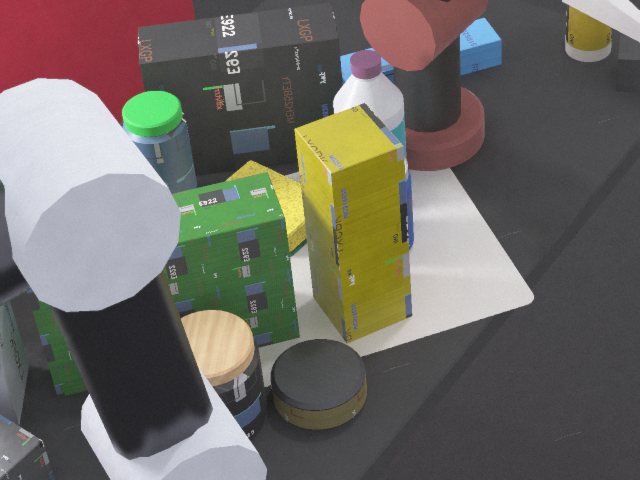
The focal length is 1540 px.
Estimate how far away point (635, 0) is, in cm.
326.1
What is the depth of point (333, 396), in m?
1.35
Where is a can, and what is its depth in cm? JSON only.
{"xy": [319, 384], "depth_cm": 135.8}
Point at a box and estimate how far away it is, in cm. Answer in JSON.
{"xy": [246, 81], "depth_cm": 155.7}
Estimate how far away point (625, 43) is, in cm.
167.3
